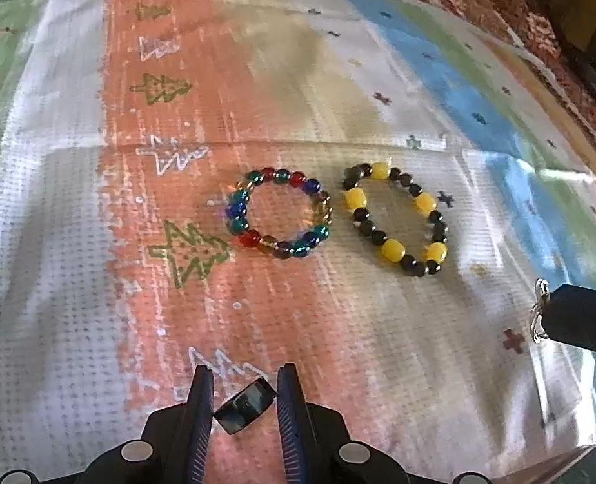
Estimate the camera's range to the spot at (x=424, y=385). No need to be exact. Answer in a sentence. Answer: The range from the camera to the spot at (x=424, y=385) is 20cm.
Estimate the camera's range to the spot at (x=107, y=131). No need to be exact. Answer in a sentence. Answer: The range from the camera to the spot at (x=107, y=131) is 22cm.
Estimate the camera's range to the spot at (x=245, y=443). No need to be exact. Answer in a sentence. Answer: The range from the camera to the spot at (x=245, y=443) is 15cm.
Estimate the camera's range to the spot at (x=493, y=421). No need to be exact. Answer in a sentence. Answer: The range from the camera to the spot at (x=493, y=421) is 20cm.
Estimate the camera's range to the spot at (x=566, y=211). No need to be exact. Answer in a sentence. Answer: The range from the camera to the spot at (x=566, y=211) is 39cm.
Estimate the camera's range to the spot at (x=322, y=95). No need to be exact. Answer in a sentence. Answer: The range from the camera to the spot at (x=322, y=95) is 31cm.
